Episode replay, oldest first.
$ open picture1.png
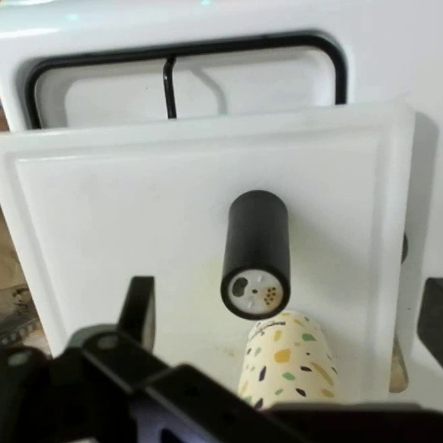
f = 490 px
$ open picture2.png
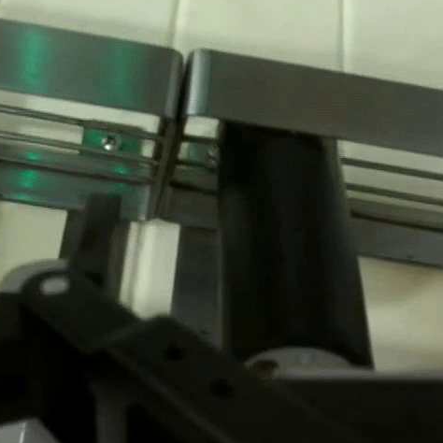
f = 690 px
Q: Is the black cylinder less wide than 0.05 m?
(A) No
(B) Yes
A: B
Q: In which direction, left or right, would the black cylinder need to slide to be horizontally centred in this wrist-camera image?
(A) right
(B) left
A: B
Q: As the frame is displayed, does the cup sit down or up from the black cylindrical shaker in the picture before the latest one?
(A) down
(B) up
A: A
